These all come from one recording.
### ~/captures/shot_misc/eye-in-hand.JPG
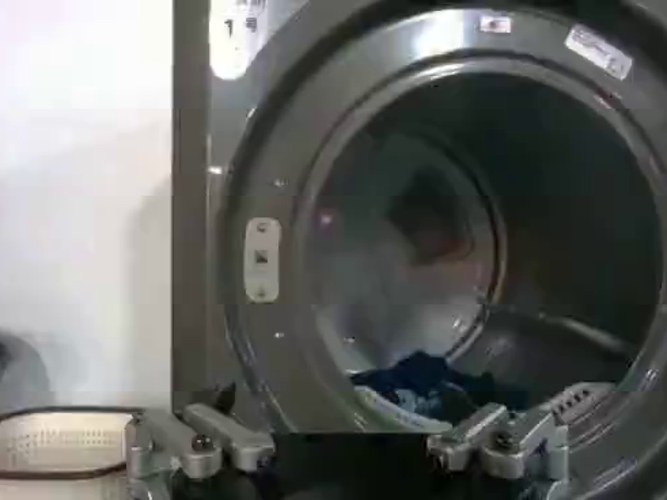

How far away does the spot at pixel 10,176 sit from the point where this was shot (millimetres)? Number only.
201
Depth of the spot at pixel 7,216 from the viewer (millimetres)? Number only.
200
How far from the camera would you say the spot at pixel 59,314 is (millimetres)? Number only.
201
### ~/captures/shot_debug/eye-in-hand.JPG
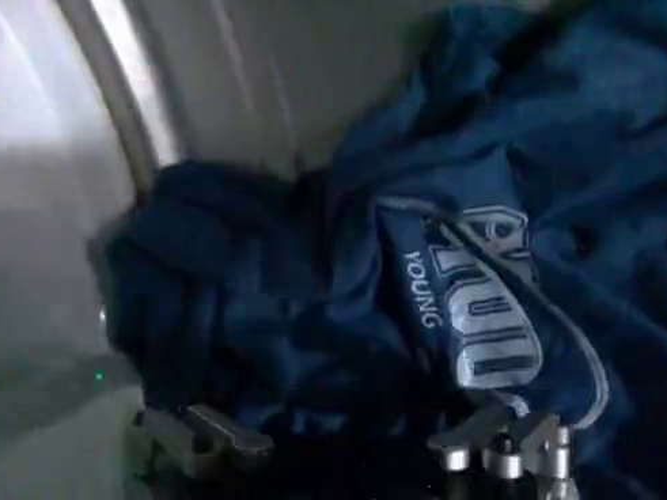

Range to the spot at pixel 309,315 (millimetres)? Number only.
167
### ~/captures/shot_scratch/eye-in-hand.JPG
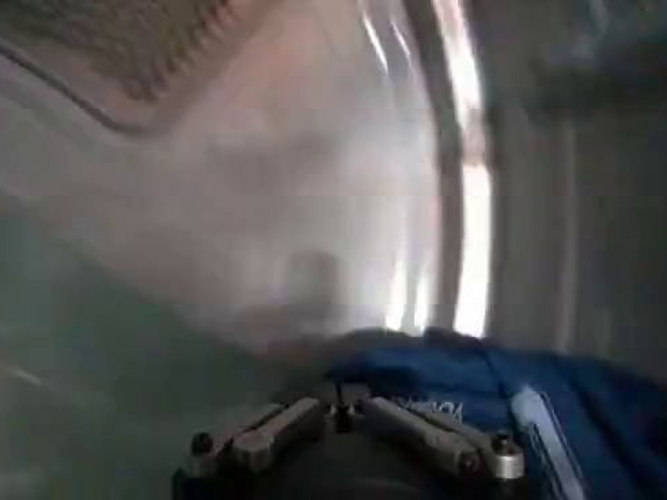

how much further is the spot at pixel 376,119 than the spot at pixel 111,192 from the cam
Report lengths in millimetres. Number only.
35
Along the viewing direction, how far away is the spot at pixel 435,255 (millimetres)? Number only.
235
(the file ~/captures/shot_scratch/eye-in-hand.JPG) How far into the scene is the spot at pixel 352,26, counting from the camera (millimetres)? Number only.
213
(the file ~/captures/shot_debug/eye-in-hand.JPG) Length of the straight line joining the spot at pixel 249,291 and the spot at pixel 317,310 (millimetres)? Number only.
26
